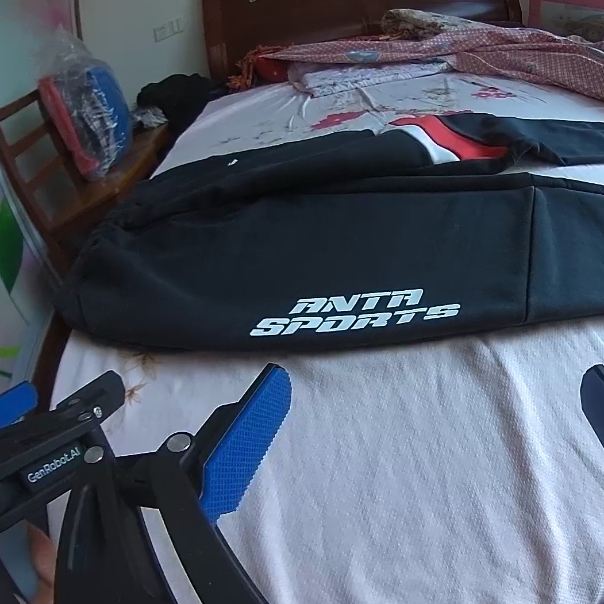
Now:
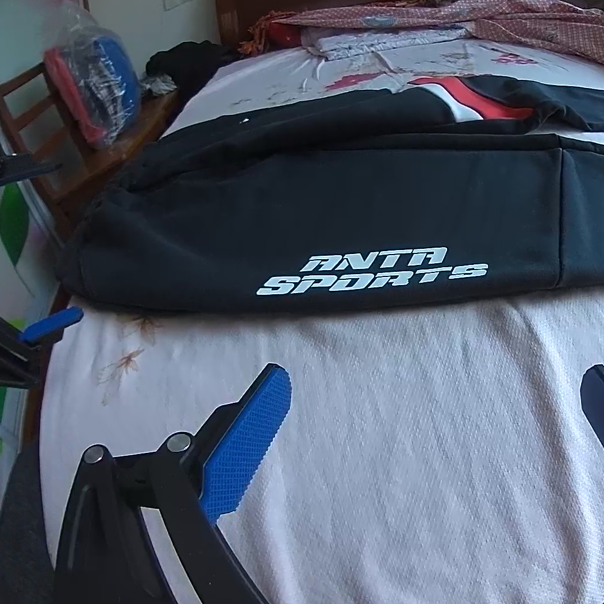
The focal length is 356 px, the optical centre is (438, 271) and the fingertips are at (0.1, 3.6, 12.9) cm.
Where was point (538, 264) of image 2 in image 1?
[506, 302]
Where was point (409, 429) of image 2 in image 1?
[390, 454]
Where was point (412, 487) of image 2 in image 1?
[393, 506]
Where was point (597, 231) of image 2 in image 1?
[565, 267]
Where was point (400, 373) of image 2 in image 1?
[382, 405]
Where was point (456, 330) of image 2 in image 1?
[431, 365]
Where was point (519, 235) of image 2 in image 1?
[490, 275]
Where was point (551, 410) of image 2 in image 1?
[518, 436]
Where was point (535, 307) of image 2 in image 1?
[504, 342]
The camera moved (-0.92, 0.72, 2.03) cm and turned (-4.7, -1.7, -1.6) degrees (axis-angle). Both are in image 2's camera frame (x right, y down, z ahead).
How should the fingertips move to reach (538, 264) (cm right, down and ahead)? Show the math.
Same point in image 1: (506, 302)
Lens distortion: small
Without the rotation = (506, 302) rotated by (4.7, 1.7, 1.6) degrees = (516, 275)
Parallax in x = 516 - 538 = -22 px
Pixels from centre = 516 - 438 = 78 px
Depth = (focal length * move right - pixels from centre * move ahead) / parallax = (356 * (-0.92) - 78 * 2.03) / (-22) = (-327.52 - 158.34) / (-22) = -485.86 / (-22) = 22.1 cm
Right of the camera ~ 6.4 cm
Down from the camera ~ -0.5 cm
From the fingertips = (right, down, depth) - fingertips = (6.4, -0.5, 22.1) - (0.1, 3.6, 12.9) = (6.3, -4.1, 9.2) cm
If I closed now, would that point be between the fingertips? no
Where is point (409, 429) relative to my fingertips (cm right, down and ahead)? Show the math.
Same point in image 1: (390, 454)
Lens distortion: too large to triangulate
Estimated depth ~ 15.9 cm
Right of the camera ~ -1.4 cm
Down from the camera ~ 7.6 cm
From the fingertips = (right, down, depth) - fingertips = (-1.4, 7.6, 15.9) - (0.1, 3.6, 12.9) = (-1.5, 4.0, 3.0) cm
If I closed now, would that point be between the fingertips? no
